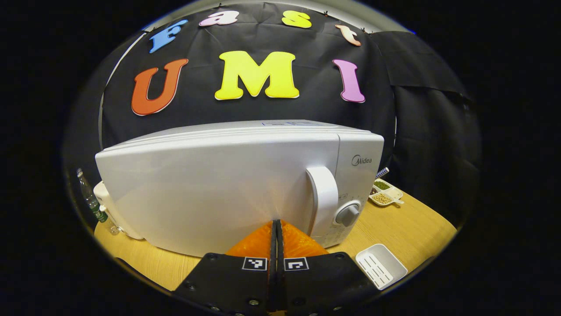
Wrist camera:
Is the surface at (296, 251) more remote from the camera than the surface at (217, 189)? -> no
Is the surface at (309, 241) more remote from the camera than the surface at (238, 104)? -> no
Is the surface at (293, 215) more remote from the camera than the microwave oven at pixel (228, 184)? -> yes
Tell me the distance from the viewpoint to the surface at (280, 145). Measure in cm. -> 11.0 cm.
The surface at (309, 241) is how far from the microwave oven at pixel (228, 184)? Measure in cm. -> Somewhere around 8.6 cm.
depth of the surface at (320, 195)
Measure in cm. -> Maybe 10.7 cm.
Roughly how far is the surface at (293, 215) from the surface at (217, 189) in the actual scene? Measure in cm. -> Looks like 8.3 cm.
